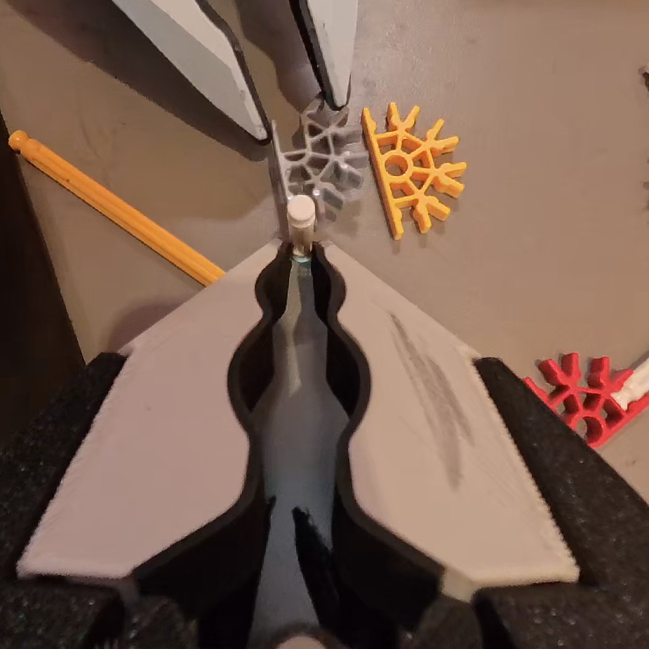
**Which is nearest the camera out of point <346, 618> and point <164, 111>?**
point <346, 618>

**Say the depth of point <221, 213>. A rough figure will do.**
approx. 16 cm

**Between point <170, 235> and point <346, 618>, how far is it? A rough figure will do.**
approx. 11 cm

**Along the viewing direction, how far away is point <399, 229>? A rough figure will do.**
approx. 15 cm

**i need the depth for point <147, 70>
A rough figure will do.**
approx. 16 cm

